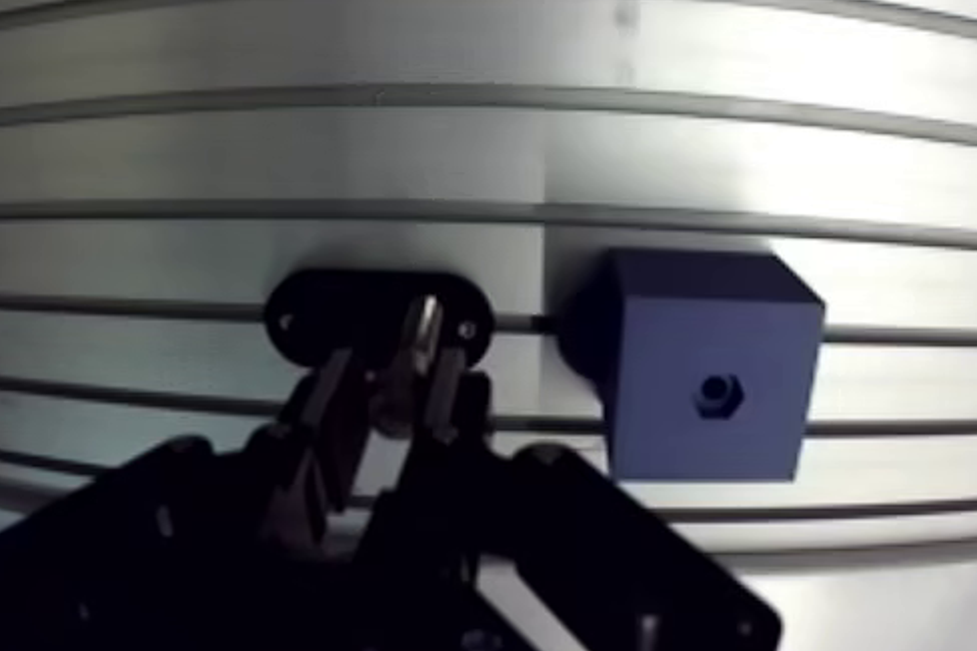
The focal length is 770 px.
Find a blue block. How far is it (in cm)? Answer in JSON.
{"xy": [691, 327], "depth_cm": 26.8}
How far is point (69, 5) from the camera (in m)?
0.302
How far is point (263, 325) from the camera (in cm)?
34.6
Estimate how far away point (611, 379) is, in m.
0.288
